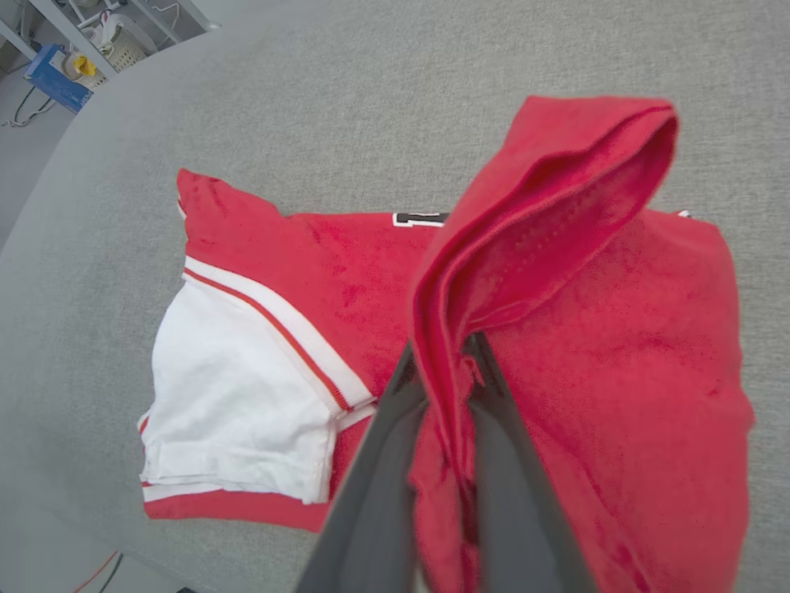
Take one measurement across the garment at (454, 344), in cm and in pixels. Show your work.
True size ≈ 24.9 cm
Endpoints: (155, 344), (738, 344)
Apparent size = 738 − 155 = 583 px
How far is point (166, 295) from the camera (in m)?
0.274
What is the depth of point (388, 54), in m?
0.265
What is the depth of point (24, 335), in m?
0.345
